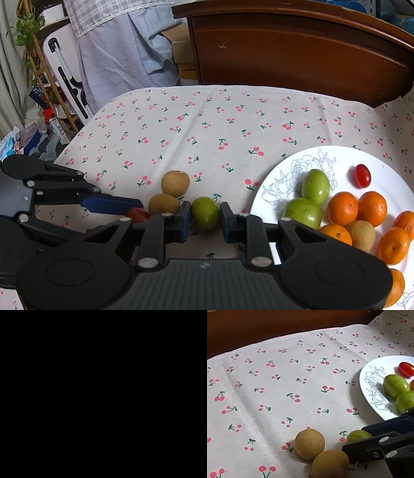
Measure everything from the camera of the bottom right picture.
Seen from the camera, point [214, 475] lies at a depth of 16.8 centimetres.
From where the picture was taken, point [309, 448] is about 17.6 centimetres away.
Point [319, 418] lies at roughly 22.9 centimetres from the camera.
From the lens, point [347, 353] is about 35.0 centimetres away.
Point [226, 360] lies at roughly 31.2 centimetres from the camera.
The camera sees point [228, 468] at a depth of 17.5 centimetres.
Between point [228, 468] and point [309, 448], the distance is 7.2 centimetres.
In the real scene, point [347, 353] and point [214, 475] are separated by 26.5 centimetres, point to point.
